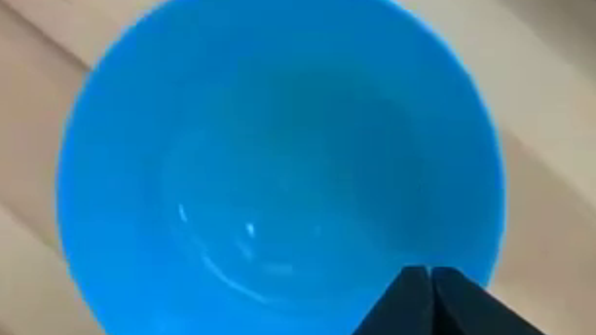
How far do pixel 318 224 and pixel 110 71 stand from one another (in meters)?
0.080

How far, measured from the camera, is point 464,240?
18.5 centimetres

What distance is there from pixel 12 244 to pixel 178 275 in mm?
65

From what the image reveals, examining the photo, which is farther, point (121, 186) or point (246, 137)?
point (246, 137)

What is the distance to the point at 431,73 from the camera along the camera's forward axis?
17.8 centimetres

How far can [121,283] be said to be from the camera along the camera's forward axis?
0.185m

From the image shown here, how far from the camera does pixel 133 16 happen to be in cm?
22.2

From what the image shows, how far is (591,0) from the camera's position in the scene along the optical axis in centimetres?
20.1

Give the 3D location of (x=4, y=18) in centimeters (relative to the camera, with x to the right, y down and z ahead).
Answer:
(-9.7, -4.9, 22.8)

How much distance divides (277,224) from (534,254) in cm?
8.7

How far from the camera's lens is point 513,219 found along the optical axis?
20.6 cm

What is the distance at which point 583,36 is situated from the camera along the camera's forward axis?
0.201 m

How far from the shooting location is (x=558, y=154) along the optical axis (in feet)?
0.666

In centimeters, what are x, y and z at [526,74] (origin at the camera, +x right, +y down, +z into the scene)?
(7.6, -3.1, 20.4)

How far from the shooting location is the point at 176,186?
8.28 inches

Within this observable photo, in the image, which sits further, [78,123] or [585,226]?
[585,226]

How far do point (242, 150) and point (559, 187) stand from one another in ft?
0.349

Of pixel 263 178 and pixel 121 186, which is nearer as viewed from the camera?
pixel 121 186

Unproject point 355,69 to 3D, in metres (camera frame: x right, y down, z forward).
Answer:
(0.018, -0.030, 0.197)
